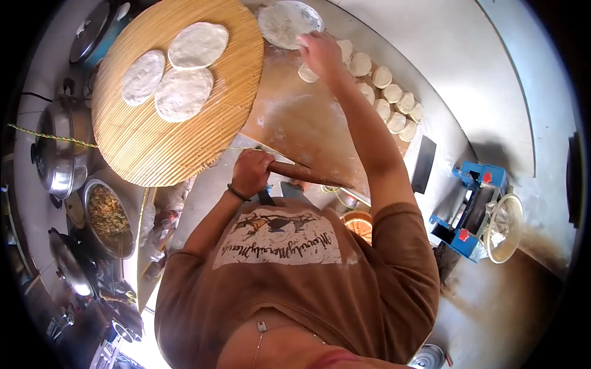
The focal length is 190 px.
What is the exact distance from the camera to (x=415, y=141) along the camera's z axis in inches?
26.32

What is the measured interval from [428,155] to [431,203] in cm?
26.7

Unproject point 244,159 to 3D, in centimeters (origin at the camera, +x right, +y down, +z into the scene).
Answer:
(-12.7, -5.9, 47.9)

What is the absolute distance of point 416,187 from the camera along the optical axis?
730mm

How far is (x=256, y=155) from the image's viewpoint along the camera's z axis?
48.2cm

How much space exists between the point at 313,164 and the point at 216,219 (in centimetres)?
31.9

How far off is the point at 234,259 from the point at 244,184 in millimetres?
241

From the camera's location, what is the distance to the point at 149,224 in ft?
3.409

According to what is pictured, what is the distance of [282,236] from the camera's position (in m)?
0.266

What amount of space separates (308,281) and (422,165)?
80.2 centimetres

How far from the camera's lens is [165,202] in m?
1.569

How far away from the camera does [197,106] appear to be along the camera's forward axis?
36.4cm

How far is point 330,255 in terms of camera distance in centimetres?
22.5

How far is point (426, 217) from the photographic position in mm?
808

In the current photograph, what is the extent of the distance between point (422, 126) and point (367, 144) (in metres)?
0.603

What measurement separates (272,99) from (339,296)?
0.499 m

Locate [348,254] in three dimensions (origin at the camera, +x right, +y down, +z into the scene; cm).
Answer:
(7.5, 9.8, 23.6)

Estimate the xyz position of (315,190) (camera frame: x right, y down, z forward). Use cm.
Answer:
(22.9, 9.4, 194.7)
